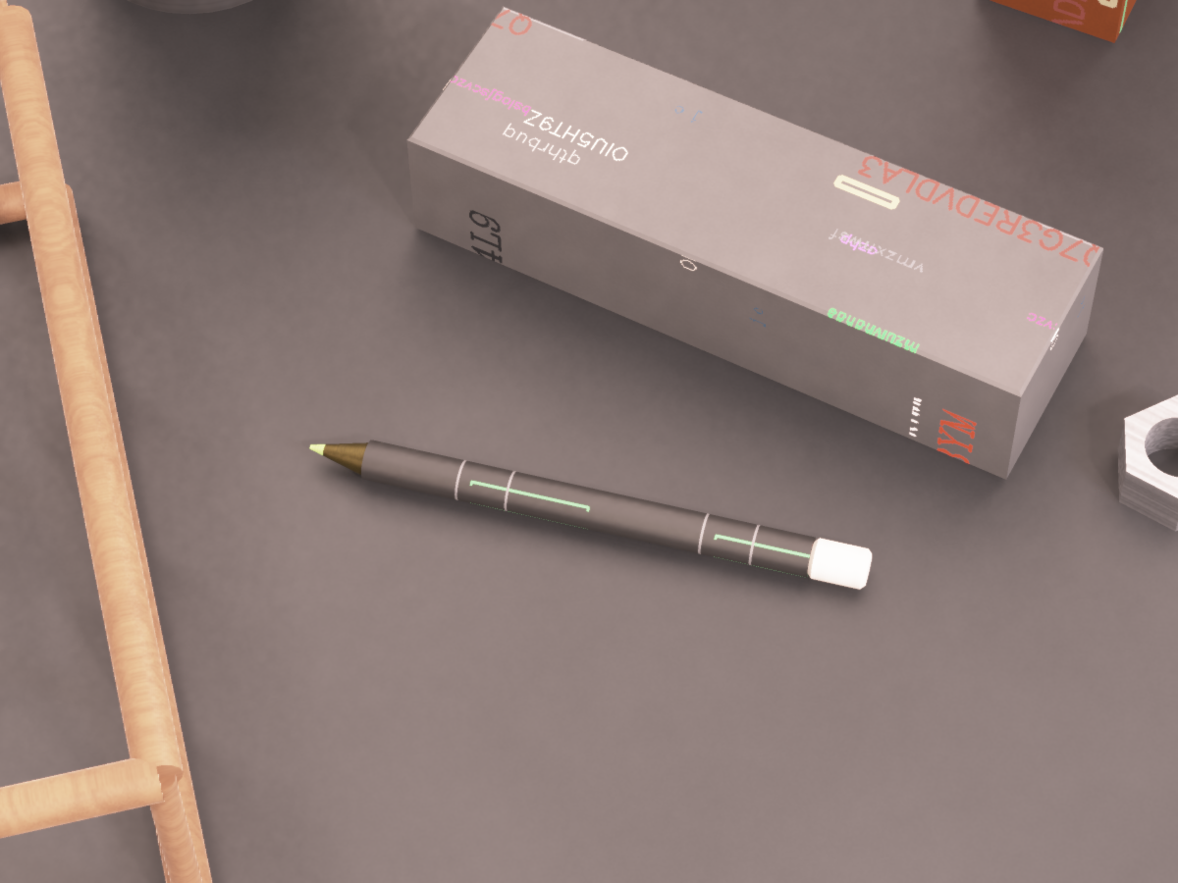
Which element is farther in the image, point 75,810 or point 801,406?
point 801,406

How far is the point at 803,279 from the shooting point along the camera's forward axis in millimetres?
756

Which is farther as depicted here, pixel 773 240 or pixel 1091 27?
pixel 1091 27

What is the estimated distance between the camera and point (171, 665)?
0.743 metres

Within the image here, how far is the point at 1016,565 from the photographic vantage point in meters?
0.756

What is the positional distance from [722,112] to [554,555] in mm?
116

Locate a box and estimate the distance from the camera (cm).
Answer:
(754, 239), 76.3 cm

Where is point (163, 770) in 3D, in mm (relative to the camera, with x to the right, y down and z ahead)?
(-84, 65, 644)

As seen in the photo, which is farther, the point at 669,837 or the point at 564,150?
the point at 564,150

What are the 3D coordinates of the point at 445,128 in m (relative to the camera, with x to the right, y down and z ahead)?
(-0.035, -0.075, 0.782)

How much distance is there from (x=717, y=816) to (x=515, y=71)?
0.633 feet

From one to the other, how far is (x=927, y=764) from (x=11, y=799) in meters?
0.209

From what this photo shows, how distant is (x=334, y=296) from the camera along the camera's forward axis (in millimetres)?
800

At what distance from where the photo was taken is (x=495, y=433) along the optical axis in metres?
0.777

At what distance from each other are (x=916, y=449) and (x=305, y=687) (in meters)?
0.156

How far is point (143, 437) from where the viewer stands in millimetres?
778

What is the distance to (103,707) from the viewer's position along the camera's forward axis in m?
0.738

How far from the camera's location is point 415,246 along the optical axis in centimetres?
80.8
